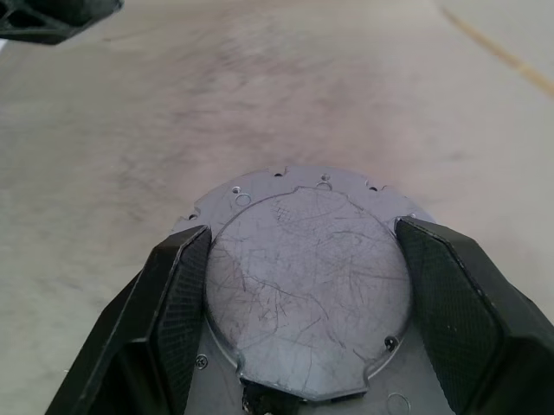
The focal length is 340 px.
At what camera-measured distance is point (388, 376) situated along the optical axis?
77 millimetres

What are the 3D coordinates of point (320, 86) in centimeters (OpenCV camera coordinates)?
(3.2, -8.1, 22.7)

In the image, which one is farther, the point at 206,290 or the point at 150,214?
the point at 150,214

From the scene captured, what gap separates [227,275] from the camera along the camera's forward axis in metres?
0.09

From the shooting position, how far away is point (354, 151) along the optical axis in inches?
7.22

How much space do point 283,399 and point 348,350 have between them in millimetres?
18

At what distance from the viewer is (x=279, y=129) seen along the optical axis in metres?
0.20

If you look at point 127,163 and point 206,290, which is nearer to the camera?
point 206,290

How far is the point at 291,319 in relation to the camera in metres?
0.08

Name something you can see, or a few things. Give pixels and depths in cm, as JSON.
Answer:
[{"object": "short round silvery motor housing", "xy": [303, 295], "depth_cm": 8.8}]

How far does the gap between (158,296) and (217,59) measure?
235 millimetres

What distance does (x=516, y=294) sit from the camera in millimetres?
61

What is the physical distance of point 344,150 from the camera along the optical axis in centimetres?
18.5

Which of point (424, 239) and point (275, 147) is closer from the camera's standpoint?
point (424, 239)

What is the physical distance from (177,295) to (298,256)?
0.121 feet

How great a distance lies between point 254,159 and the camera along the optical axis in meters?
0.18

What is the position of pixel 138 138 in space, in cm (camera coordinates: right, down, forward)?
(-7.8, -4.1, 19.9)

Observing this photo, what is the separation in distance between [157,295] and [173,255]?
0.044 feet
